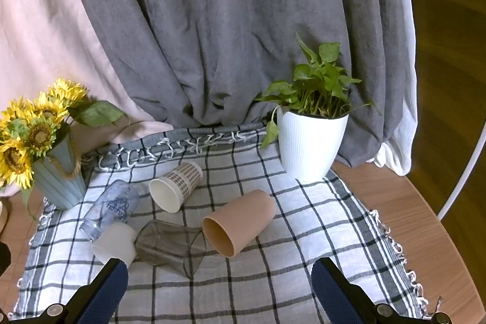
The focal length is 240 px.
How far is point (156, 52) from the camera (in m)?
0.401
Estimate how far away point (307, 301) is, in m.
0.294
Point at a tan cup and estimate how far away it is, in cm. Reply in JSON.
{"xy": [229, 228], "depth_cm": 32.2}
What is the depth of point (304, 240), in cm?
36.8
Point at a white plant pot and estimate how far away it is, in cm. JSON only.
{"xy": [308, 141], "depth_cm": 39.0}
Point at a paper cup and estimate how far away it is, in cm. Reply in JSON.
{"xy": [169, 190], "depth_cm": 40.7}
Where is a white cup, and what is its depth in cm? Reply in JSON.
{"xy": [115, 242], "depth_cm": 33.1}
